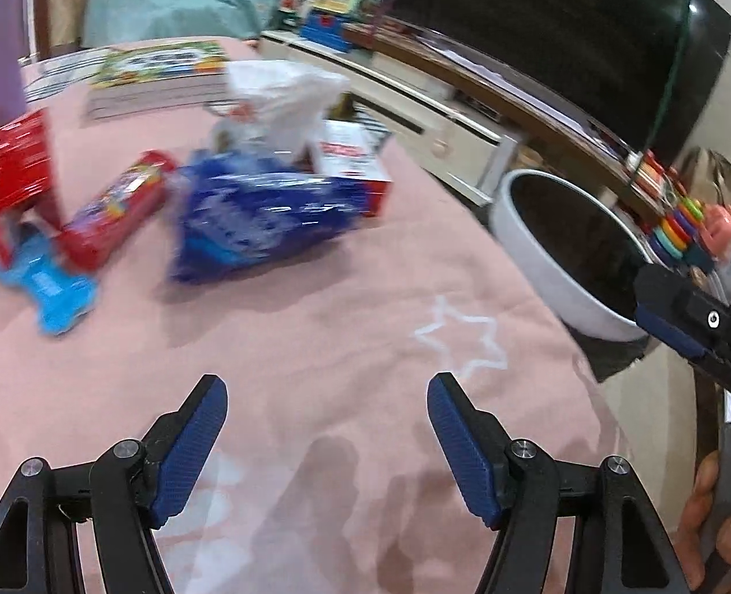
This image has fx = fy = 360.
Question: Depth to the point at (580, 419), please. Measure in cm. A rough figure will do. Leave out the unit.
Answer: 18

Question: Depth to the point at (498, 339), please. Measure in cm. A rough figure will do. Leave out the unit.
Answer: 20

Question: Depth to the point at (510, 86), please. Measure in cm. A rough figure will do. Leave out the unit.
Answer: 92

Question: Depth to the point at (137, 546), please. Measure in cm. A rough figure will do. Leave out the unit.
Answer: 4

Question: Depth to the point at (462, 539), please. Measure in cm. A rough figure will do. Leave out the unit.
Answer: 13

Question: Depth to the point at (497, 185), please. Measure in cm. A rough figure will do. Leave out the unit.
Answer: 105

